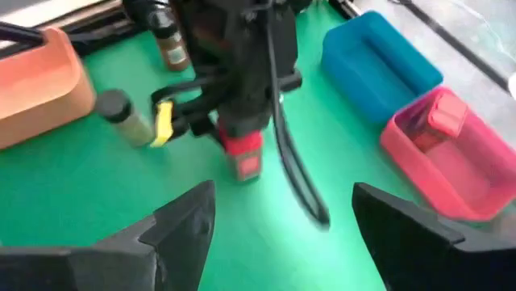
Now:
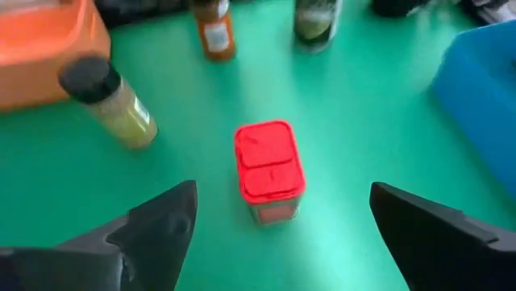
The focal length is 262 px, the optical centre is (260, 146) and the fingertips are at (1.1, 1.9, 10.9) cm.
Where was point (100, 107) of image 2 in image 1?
[123, 123]
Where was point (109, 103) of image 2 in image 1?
[127, 120]
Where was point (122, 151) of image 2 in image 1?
[133, 149]
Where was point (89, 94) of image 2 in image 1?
[119, 116]
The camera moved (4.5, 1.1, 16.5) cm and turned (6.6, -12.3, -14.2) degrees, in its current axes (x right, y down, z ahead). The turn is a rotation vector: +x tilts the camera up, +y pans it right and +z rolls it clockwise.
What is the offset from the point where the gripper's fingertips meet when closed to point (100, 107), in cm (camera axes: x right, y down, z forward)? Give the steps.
In image 1: (123, 123)
Lens distortion: small
With the camera's turn undone = (123, 123) rotated by (-6.6, 12.3, 14.2) degrees = (194, 130)
Parallax in x = 194 - 100 = 94 px
Pixels from centre = 194 - 260 = -66 px
Depth = (focal length · move right - pixels from centre · move ahead) / parallax = (262 · 4.5 - (-66) · 16.5) / 94 = (1179 - (-1089)) / 94 = 2268 / 94 = 24.1 cm
Right of the camera ≈ -14.9 cm
Down from the camera ≈ -3.7 cm
Offset = (right, down, depth) - fingertips = (-14.9, -3.7, 24.1) - (1.1, 1.9, 10.9) = (-16.0, -5.6, 13.2) cm
If I closed now, would that point be between the fingertips? no
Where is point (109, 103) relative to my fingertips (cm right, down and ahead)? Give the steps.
In image 1: (127, 120)
Lens distortion: small
With the camera's turn undone = (127, 120) rotated by (-6.6, 12.3, 14.2) degrees = (198, 128)
Parallax in x = 198 - 109 = 89 px
Pixels from centre = 198 - 260 = -62 px
Depth = (focal length · move right - pixels from centre · move ahead) / parallax = (262 · 4.5 - (-62) · 16.5) / 89 = (1179 - (-1023)) / 89 = 2202 / 89 = 24.7 cm
Right of the camera ≈ -14.4 cm
Down from the camera ≈ -4.1 cm
Offset = (right, down, depth) - fingertips = (-14.4, -4.1, 24.7) - (1.1, 1.9, 10.9) = (-15.5, -6.0, 13.8) cm
If I closed now, would that point be between the fingertips? no
